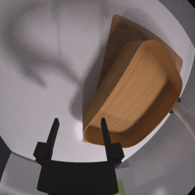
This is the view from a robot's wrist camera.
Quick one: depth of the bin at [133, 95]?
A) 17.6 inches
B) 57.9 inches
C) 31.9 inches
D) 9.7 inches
D) 9.7 inches
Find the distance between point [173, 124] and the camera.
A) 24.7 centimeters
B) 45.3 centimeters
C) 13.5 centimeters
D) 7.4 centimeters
B) 45.3 centimeters
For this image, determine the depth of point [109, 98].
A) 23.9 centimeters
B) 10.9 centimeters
A) 23.9 centimeters
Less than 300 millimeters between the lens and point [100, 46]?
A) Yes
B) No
A) Yes
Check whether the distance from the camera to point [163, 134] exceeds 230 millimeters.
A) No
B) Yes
B) Yes
